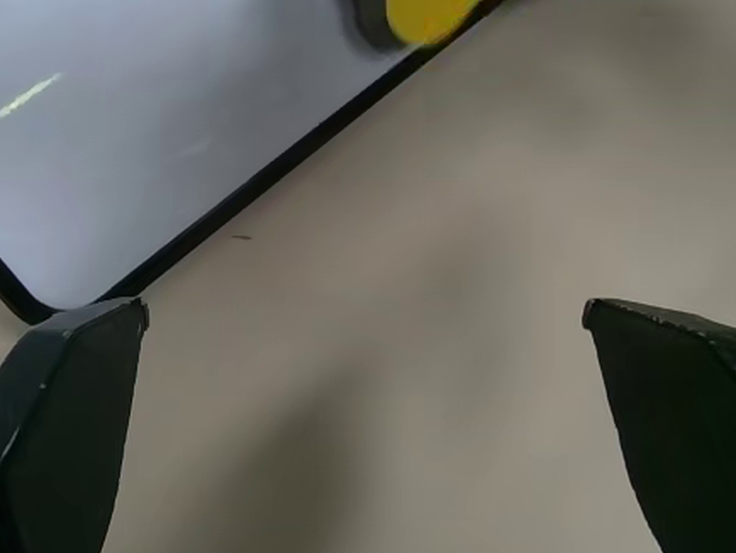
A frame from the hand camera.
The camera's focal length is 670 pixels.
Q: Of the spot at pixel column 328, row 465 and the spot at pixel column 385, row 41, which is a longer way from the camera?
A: spot at pixel column 385, row 41
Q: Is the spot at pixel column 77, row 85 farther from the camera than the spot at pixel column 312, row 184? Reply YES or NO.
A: NO
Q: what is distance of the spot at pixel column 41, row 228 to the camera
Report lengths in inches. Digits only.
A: 4.7
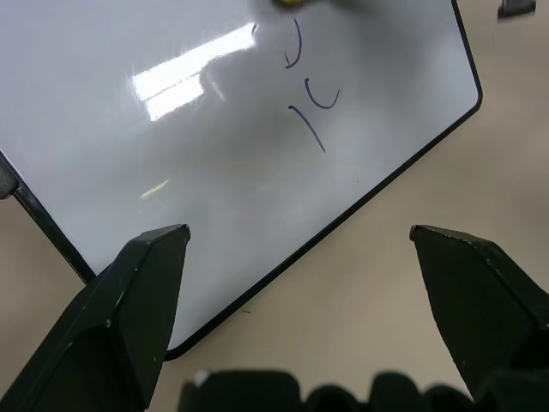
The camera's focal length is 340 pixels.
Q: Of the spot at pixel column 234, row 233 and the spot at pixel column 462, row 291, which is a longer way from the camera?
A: spot at pixel column 234, row 233
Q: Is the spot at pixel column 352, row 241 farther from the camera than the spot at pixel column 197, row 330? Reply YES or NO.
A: YES
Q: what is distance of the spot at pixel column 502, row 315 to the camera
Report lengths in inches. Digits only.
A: 2.6
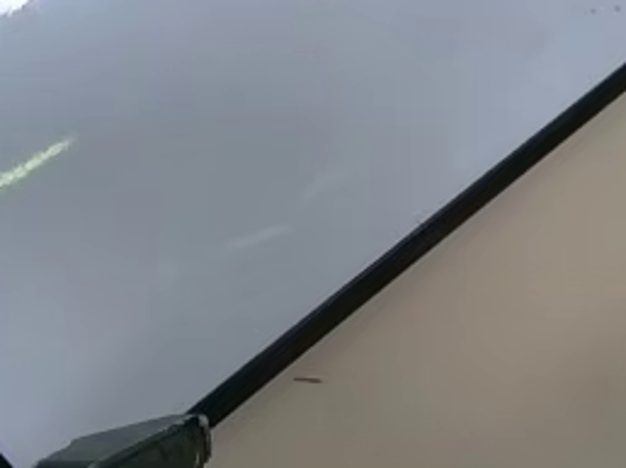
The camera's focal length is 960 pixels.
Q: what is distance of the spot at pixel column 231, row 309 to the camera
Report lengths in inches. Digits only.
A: 5.8
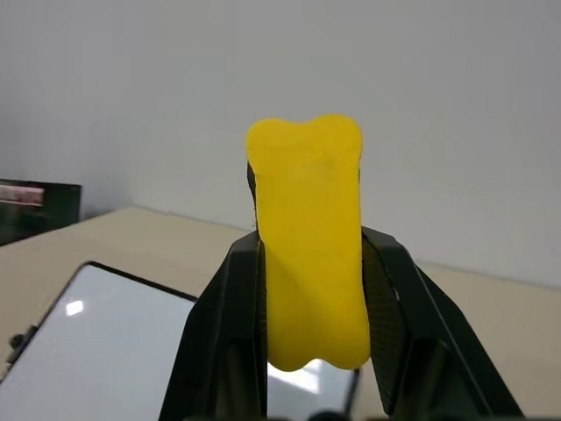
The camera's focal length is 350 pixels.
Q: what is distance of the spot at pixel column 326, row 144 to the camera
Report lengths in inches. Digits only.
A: 3.7
